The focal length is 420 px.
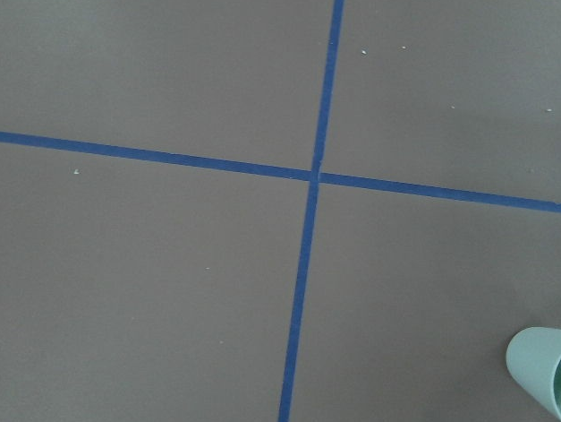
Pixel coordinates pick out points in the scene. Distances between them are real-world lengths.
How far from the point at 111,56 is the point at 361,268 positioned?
309mm

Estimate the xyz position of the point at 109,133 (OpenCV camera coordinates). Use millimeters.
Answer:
(-160, -73, 391)

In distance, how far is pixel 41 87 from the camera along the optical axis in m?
0.391

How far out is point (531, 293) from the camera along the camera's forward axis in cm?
38.9

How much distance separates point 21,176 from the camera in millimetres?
388

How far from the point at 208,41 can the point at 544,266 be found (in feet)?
1.258

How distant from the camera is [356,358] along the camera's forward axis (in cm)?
38.4

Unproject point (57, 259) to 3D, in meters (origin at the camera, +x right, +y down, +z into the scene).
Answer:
(-0.206, 0.045, 0.385)

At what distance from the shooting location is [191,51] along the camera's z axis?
395mm

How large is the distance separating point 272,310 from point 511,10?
372 millimetres

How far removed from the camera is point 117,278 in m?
0.385

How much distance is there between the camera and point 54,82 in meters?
0.392

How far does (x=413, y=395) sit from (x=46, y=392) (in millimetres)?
337

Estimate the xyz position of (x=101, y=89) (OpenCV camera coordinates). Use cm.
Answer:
(-16.9, -11.5, 39.2)

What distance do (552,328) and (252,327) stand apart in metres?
0.281

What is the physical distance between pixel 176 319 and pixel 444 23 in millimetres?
380

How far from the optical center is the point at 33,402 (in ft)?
1.242

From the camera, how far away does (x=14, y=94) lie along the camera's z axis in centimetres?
39.1
